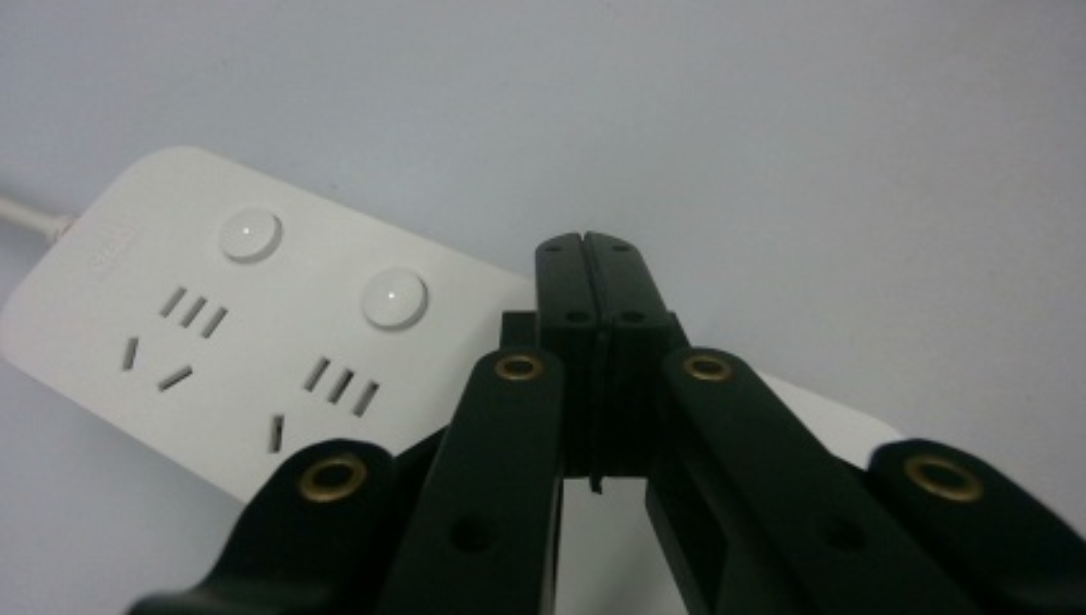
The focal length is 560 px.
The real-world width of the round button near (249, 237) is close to 0.015 meters.
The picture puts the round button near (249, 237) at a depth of 0.133 meters.
